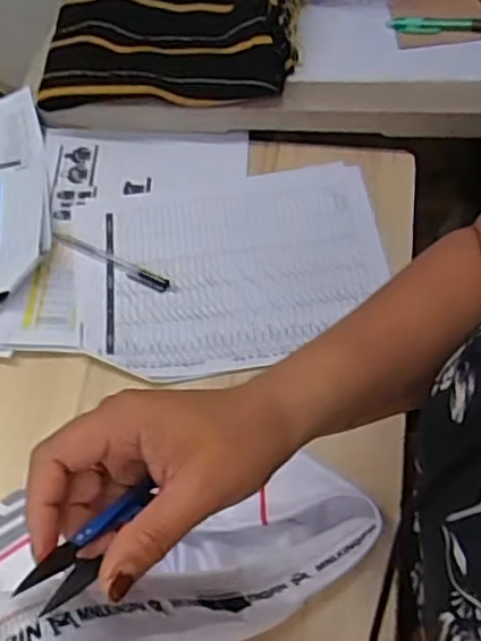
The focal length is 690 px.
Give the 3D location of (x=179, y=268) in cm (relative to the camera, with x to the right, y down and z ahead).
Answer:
(-5.7, -4.8, 64.5)

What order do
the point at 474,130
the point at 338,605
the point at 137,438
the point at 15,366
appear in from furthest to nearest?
the point at 474,130
the point at 15,366
the point at 338,605
the point at 137,438

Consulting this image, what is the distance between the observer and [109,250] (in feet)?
2.162

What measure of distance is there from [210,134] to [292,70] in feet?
0.344

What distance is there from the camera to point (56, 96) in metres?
0.707

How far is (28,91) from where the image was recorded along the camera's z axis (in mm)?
748

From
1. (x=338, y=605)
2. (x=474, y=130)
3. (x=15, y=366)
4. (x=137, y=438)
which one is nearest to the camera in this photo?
(x=137, y=438)

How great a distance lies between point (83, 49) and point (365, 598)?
59.3cm

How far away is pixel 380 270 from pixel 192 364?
192mm

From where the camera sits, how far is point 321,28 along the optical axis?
737mm

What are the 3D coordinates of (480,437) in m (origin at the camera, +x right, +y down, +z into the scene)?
(0.105, 0.051, 0.301)

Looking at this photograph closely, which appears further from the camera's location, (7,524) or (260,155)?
(260,155)

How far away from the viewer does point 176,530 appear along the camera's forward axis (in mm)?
275

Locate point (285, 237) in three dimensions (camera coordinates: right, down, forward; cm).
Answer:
(4.3, -8.0, 65.9)

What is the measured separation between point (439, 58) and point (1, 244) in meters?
0.473

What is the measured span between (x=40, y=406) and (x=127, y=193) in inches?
9.24

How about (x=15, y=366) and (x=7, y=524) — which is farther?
(x=15, y=366)

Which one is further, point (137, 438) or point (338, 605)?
point (338, 605)

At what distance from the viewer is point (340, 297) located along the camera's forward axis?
2.018 ft

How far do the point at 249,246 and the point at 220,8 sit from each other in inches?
11.16

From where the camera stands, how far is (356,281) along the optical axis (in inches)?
24.58

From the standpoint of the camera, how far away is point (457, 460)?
31.0cm

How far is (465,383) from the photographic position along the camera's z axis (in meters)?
0.320
